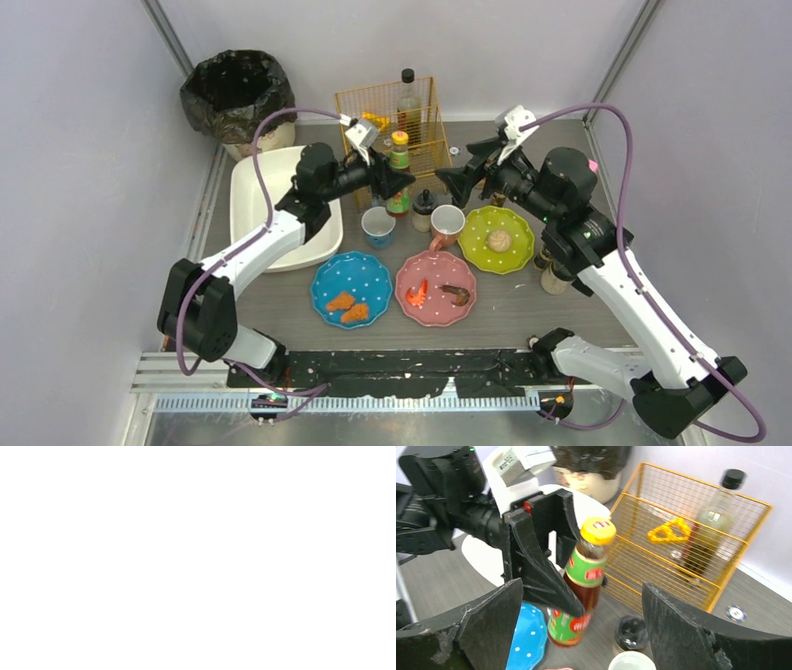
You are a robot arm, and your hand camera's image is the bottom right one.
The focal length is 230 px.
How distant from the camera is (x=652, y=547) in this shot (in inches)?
26.18

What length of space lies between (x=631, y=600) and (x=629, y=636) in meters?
0.171

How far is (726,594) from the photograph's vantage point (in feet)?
1.861

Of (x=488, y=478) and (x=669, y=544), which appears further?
(x=669, y=544)

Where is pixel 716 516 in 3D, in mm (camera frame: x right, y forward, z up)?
(225, 433, 76)

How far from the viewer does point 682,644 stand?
0.291 feet

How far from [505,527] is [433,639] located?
0.171 metres

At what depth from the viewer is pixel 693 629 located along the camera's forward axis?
0.080 m

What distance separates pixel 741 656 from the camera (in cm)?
5.6

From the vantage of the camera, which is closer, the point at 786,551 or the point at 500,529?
the point at 500,529

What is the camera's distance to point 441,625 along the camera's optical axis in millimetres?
73

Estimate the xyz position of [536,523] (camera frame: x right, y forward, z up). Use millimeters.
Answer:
(-62, 247, 37)

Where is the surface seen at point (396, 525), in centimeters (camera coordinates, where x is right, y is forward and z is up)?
(-22.0, 24.9, 3.6)

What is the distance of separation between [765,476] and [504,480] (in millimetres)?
532

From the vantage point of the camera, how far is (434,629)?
0.068 m

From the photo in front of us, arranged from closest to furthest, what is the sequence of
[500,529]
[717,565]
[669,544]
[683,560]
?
[500,529], [683,560], [717,565], [669,544]

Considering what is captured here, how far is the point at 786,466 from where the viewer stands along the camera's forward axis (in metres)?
0.460

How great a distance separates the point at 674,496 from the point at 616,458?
207 millimetres

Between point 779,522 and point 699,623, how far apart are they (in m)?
0.578

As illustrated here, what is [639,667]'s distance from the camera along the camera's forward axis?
39.7 cm

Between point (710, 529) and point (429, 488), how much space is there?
432mm

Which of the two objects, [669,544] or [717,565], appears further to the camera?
[669,544]

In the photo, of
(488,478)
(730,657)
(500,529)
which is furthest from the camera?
(500,529)
